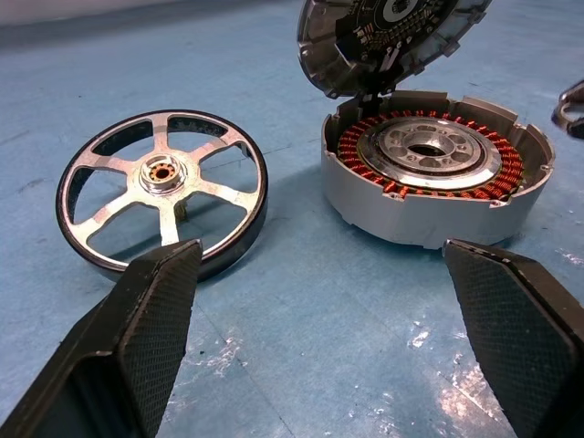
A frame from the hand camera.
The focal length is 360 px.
Q1. Depth to the surface at (482, 103), please. In millimetres, please.
A1. 178 mm

Q2. What's the z-distance of the surface at (310, 377) from the camera? In millimetres, please.
A2. 113 mm

Q3. The surface at (30, 172) closer than the surface at (361, 205)?
A3. no

Q4. i need the depth for the surface at (359, 247)
In millimetres, please.
A4. 153 mm

Q5. Distance of the surface at (67, 149) from the lens? In millimetres, please.
A5. 223 mm

